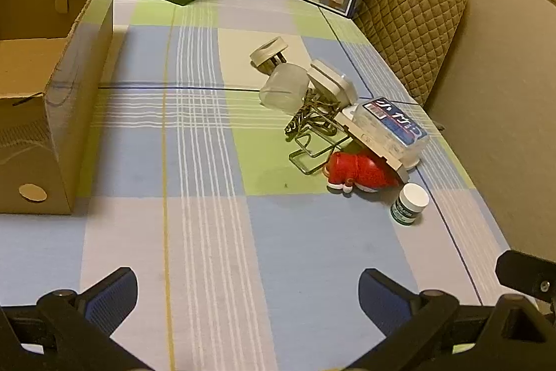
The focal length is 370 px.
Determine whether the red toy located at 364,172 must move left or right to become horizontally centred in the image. Left.
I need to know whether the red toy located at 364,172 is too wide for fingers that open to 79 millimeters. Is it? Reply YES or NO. NO.
